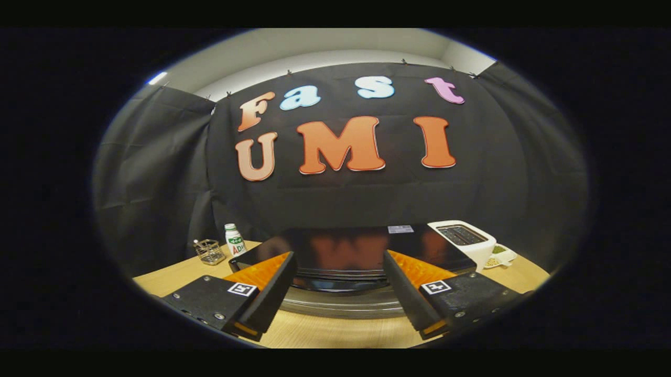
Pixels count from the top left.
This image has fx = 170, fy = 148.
Question: Compute the norm of the vector from pixel (425, 170) to the small white bottle at (235, 240).
Answer: Roughly 63.3 centimeters

Question: Compute the norm of the vector from pixel (392, 89) to pixel (280, 170).
Answer: Roughly 66.1 centimeters

Question: Compute the norm of the vector from pixel (351, 140) to pixel (359, 170).
Answer: Roughly 14.8 centimeters

Question: Compute the norm of the vector from pixel (419, 177) to pixel (241, 261).
Answer: Roughly 56.3 centimeters

Question: Has pixel (280, 170) got more than 160 centimeters of space between it and the camera?
Answer: No

Question: Range to the small white bottle at (235, 240)?
Answer: Roughly 35.8 centimeters

Question: What's the distance to pixel (359, 170) from the camera position?
Answer: Roughly 57.6 centimeters

Question: What's the distance from my viewpoint to pixel (425, 170)?
Answer: Roughly 53.6 centimeters

